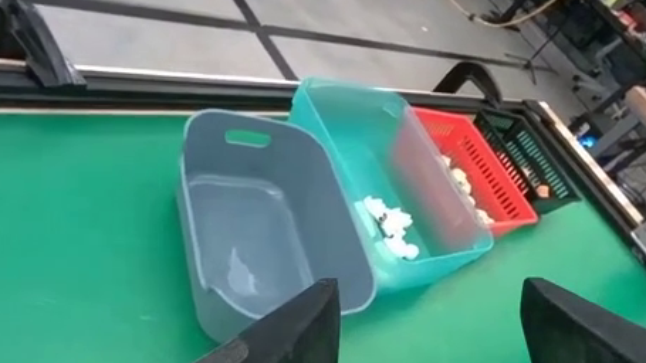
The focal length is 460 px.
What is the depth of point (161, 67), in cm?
160.9
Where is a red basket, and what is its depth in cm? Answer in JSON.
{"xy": [462, 145], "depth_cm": 54.2}
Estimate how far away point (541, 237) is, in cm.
60.3
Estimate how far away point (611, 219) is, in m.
0.77
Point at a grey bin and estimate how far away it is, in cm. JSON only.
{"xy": [269, 229], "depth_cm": 34.4}
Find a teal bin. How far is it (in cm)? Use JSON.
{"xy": [361, 119], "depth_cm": 46.1}
